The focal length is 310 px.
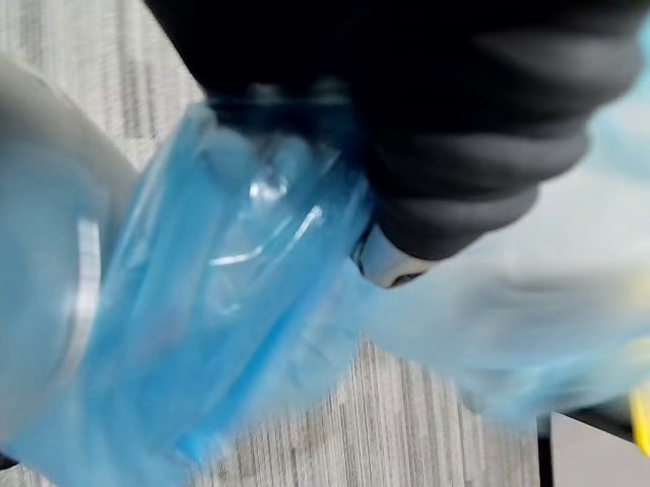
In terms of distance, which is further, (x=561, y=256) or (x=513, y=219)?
(x=561, y=256)

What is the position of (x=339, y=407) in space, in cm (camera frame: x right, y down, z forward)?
(1.3, 34.9, 68.4)

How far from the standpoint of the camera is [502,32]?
0.040m

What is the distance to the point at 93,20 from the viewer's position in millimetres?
458

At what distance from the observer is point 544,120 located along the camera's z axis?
0.046 meters

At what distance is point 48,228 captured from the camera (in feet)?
0.291

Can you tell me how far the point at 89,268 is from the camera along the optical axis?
0.298 feet

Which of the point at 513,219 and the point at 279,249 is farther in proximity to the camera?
the point at 279,249

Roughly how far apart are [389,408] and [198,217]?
2.611 feet

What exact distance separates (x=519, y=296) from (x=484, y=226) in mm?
120

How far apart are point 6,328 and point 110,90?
51.9cm

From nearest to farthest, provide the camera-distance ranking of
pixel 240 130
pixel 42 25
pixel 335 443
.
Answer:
pixel 240 130, pixel 42 25, pixel 335 443

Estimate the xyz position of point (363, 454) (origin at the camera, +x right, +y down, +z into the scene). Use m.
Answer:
(0.068, 0.473, 0.714)

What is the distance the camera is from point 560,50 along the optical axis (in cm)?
3.9

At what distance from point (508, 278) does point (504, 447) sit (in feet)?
3.825

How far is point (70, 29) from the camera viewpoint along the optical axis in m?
0.442

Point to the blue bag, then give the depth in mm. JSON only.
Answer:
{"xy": [234, 304], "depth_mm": 106}

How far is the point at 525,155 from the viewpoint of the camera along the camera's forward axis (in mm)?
50
